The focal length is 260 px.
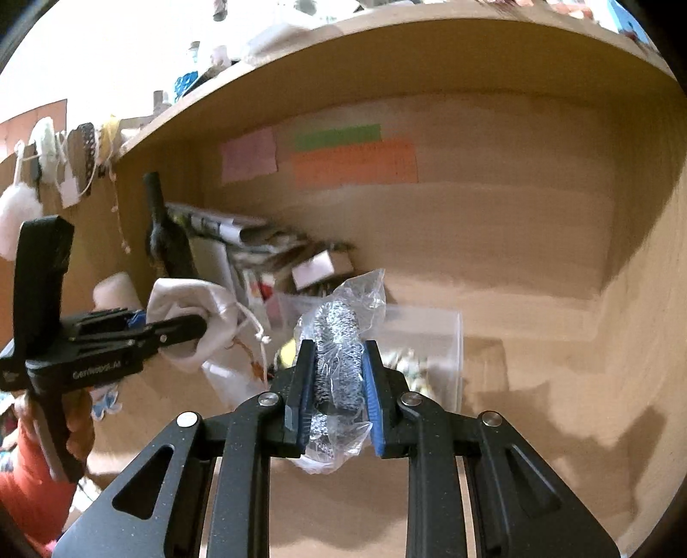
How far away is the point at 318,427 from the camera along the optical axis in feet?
0.34

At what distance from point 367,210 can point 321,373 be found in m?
0.32

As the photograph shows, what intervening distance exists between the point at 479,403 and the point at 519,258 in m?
0.21

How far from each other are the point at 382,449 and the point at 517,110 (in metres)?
0.40

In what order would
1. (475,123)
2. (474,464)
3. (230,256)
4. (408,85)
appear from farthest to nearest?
(230,256), (475,123), (408,85), (474,464)

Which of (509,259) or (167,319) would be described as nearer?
(167,319)

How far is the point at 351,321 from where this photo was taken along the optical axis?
5.67 inches

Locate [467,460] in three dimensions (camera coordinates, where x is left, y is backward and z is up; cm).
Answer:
(-4.0, -6.2, -5.4)

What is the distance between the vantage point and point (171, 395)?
0.30 meters

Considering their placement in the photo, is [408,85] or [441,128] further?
[441,128]

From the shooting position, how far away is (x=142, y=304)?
1.325 ft

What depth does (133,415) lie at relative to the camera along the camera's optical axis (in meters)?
0.26

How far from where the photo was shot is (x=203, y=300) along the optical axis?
0.611 feet

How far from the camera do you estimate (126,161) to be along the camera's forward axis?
0.32 meters

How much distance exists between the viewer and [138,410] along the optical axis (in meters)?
0.27

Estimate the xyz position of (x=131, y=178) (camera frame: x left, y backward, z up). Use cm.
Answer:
(38.5, -35.3, 20.1)

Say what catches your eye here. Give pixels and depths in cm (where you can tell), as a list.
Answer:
- clear plastic bag (339, 365)
- wooden side wall (643, 301)
- bin (433, 339): 31.2 cm

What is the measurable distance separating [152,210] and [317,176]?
0.26 metres
